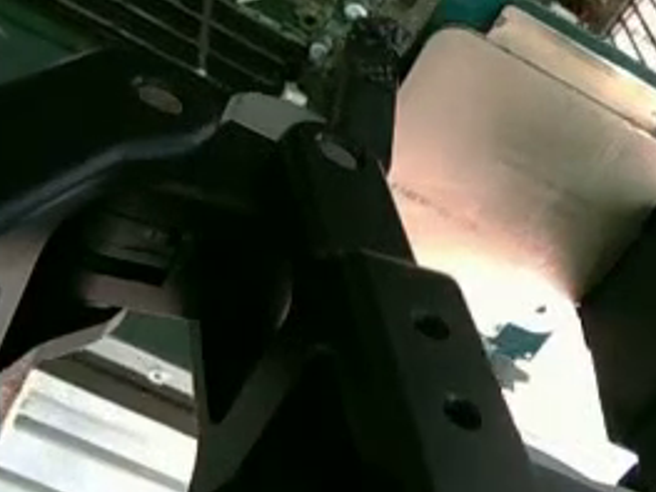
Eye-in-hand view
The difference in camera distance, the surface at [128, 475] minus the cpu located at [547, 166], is 381 mm.
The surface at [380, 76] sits 134 mm from the camera.
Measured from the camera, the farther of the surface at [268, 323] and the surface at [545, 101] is the surface at [545, 101].
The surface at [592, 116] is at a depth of 140 mm.
